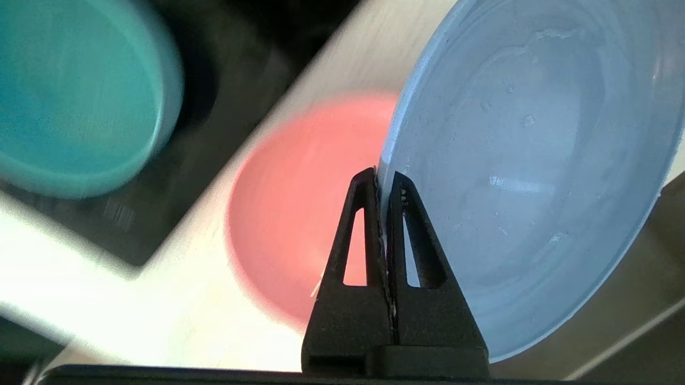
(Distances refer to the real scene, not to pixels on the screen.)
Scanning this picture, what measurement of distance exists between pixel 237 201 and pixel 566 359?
2.561ft

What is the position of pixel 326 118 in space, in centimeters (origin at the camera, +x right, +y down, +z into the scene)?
(-1.2, -5.1, 23.0)

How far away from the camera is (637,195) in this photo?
0.664 feet

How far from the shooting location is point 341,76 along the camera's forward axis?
240 mm

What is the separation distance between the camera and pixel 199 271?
29.0 cm

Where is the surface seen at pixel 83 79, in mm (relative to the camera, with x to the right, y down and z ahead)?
(-163, -73, 213)

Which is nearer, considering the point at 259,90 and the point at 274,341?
the point at 259,90

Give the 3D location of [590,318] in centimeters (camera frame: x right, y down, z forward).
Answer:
(47.7, 23.9, 67.1)

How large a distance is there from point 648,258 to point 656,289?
0.280 ft

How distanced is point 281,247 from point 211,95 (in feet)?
0.41

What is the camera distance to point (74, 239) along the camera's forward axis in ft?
0.87

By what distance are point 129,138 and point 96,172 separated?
0.03 meters

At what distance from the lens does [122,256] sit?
10.86 inches

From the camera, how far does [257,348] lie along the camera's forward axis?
329mm

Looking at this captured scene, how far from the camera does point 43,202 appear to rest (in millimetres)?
251

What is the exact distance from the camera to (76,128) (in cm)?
21.9

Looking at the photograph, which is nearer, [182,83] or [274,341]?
[182,83]

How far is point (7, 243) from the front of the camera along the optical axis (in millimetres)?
260

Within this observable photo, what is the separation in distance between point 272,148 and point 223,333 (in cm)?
19.3

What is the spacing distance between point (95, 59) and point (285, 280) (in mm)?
198

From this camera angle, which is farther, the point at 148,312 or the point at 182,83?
the point at 148,312
